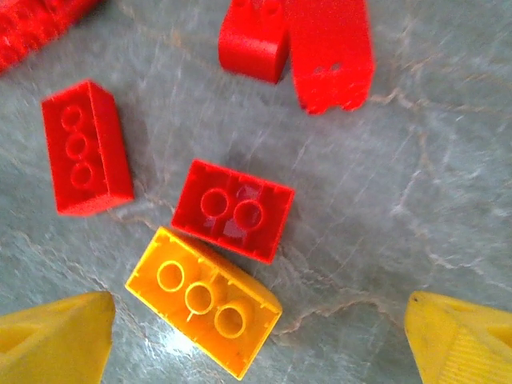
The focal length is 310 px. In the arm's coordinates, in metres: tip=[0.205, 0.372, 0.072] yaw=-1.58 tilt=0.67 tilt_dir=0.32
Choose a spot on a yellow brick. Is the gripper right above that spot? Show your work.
Yellow brick: pixel (204, 312)
Going straight down, the gripper lands at: (289, 285)
Error right in the image: about -0.032 m
Error up in the image: about -0.009 m
Image right, in the arm's axes = (cos(yaw), sin(yaw)) = (cos(-1.58), sin(-1.58)) = (-0.009, -1.000)
Image up, in the arm's axes = (-sin(yaw), cos(yaw)) = (1.000, -0.009)
Move = error right * image right + error up * image up = -0.032 * (-0.009, -1.000) + (-0.009) * (1.000, -0.009) = (-0.009, 0.032) m
Target = tip + move = (0.205, 0.372) + (-0.009, 0.032) = (0.196, 0.404) m
Distance to move = sqrt((-0.009)^2 + 0.032^2) = 0.033 m
Lined up (within 0.02 m)? 0.033 >= 0.02, so no
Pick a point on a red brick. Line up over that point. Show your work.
Red brick: pixel (234, 210)
Going straight down, the gripper lands at: (289, 285)
Error right in the image: about -0.020 m
Error up in the image: about 0.034 m
Image right, in the arm's axes = (cos(yaw), sin(yaw)) = (cos(-1.58), sin(-1.58)) = (-0.009, -1.000)
Image up, in the arm's axes = (-sin(yaw), cos(yaw)) = (1.000, -0.009)
Move = error right * image right + error up * image up = -0.020 * (-0.009, -1.000) + 0.034 * (1.000, -0.009) = (0.034, 0.020) m
Target = tip + move = (0.205, 0.372) + (0.034, 0.020) = (0.239, 0.392) m
Distance to move = sqrt(0.034^2 + 0.020^2) = 0.039 m
Lined up before moving (within 0.02 m)? 0.039 >= 0.02, so no
